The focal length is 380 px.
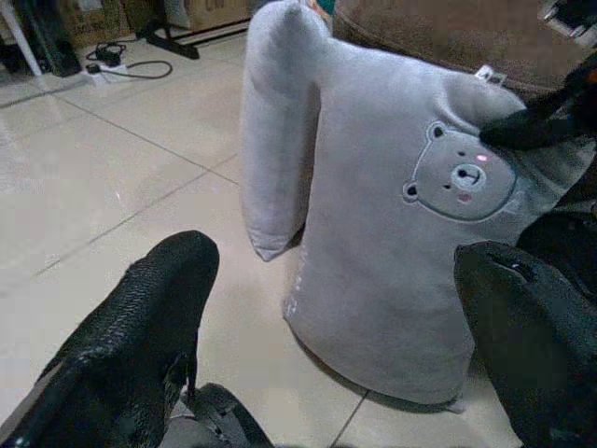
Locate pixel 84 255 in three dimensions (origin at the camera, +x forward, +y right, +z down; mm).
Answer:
(718, -419, 60)

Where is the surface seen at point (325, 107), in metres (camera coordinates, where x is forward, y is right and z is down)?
(0.423, 0.024, -0.129)

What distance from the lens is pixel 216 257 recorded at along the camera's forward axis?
4.03 inches

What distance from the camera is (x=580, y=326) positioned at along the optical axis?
0.063 metres

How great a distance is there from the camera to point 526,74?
1.197ft

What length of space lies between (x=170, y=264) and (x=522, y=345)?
0.227 feet

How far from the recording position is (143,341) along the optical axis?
6.4 centimetres

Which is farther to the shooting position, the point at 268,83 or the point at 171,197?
the point at 171,197

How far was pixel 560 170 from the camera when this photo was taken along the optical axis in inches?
12.16

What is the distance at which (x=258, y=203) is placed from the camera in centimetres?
63.9

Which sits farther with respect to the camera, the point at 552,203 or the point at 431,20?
the point at 431,20

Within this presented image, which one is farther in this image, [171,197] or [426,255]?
[171,197]

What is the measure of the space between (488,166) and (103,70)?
1.447 meters

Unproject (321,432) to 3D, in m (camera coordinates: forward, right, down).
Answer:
(0.481, 0.022, 0.266)

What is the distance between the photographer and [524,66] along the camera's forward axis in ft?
1.194

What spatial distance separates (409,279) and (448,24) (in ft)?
0.927

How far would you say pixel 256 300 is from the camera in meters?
0.632

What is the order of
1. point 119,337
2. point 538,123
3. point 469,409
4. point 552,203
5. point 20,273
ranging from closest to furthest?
1. point 119,337
2. point 538,123
3. point 552,203
4. point 469,409
5. point 20,273

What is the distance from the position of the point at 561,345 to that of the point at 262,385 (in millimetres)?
515

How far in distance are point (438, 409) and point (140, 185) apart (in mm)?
752

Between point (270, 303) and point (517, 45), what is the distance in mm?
478

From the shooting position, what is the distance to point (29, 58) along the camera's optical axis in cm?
137.7

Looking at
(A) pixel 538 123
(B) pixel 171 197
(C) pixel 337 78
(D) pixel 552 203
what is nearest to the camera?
(A) pixel 538 123
